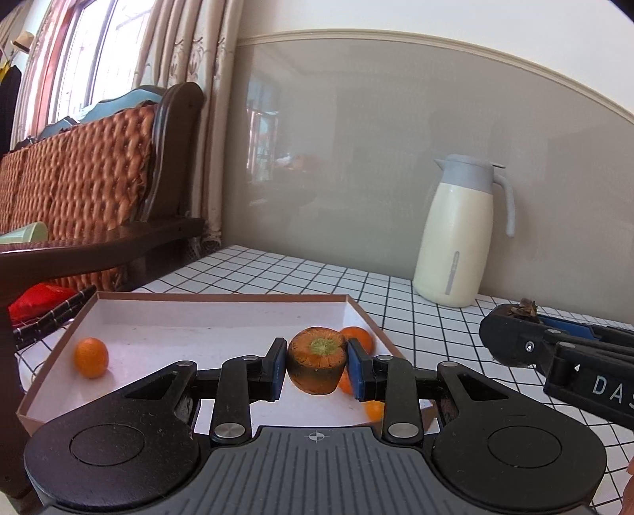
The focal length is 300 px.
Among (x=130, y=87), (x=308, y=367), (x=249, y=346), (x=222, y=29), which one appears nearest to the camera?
(x=308, y=367)

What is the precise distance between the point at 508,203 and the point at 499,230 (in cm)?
12.8

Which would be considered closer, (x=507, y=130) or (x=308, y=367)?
(x=308, y=367)

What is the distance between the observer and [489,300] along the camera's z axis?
1.787ft

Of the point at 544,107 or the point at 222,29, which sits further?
the point at 222,29

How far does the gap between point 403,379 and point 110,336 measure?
340mm

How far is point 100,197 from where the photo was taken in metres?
0.555

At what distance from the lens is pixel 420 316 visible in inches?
17.87

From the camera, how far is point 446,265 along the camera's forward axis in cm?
47.5

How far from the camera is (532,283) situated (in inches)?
21.89

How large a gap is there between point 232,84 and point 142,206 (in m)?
0.379

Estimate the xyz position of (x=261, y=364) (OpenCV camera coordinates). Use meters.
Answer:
(-0.021, 0.035, 0.108)

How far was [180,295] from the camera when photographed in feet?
1.072

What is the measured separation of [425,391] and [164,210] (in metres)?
0.648

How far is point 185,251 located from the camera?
2.217ft

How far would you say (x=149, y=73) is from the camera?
0.579m

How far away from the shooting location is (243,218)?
0.716 metres

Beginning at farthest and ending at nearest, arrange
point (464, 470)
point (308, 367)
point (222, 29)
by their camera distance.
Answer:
point (222, 29) > point (308, 367) > point (464, 470)

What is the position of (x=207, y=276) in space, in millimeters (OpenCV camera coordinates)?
(-195, 5, 503)

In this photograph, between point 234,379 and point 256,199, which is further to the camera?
point 256,199

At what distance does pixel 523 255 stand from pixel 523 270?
0.035 meters

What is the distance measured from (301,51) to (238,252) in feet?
1.670

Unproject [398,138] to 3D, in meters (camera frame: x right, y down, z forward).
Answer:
(0.172, -0.288, 0.566)
